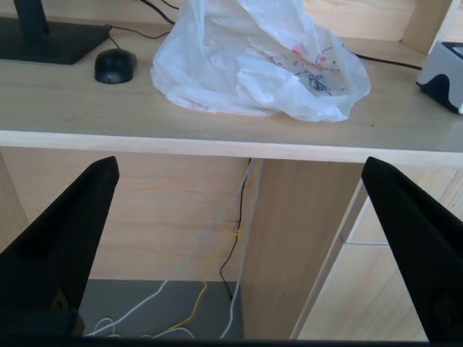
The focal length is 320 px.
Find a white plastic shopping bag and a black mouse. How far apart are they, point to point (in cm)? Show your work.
White plastic shopping bag: at (249, 61), depth ~ 30.3 cm
Black mouse: at (116, 61), depth ~ 42.0 cm
Difference in the image plane ~ 17.2 cm
Depth difference = 42.0 - 30.3 = 11.7 cm
Straight-line distance = sqrt(difference in the image plane**2 + depth difference**2) = sqrt(17.2**2 + 11.7**2) = 20.8 cm
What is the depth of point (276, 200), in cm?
71.8
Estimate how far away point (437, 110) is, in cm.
42.2
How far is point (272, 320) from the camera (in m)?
0.742
